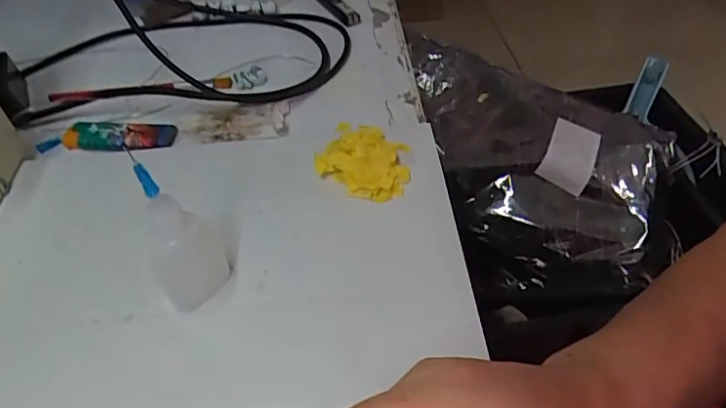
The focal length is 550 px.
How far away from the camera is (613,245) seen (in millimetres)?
560

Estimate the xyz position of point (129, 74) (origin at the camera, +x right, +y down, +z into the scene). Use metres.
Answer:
(-0.195, -0.108, 0.457)

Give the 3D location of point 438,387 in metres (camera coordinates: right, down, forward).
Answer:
(0.023, 0.057, 0.169)

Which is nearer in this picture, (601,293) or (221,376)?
(221,376)

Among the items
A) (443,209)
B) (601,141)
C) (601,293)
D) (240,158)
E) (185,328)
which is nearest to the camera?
(185,328)

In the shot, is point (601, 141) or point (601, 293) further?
point (601, 141)

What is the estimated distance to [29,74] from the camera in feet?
1.484

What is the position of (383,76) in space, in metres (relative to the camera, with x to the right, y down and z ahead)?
(0.016, -0.098, 0.421)

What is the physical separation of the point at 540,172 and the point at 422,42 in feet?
0.675

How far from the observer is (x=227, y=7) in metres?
0.492

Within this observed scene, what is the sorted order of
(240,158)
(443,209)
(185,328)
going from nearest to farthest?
(185,328) → (443,209) → (240,158)

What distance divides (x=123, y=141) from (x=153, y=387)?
0.592ft

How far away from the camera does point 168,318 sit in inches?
11.22

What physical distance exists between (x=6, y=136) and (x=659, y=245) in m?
0.681

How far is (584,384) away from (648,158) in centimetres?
49.3

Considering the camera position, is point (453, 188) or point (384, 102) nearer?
point (384, 102)

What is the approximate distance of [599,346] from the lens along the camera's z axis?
23.9 cm

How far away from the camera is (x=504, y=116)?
0.613 meters

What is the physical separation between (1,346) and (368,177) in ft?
0.695

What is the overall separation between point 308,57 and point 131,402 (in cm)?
28.6

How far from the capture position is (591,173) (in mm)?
580

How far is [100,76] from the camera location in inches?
17.96

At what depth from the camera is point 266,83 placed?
0.433 metres
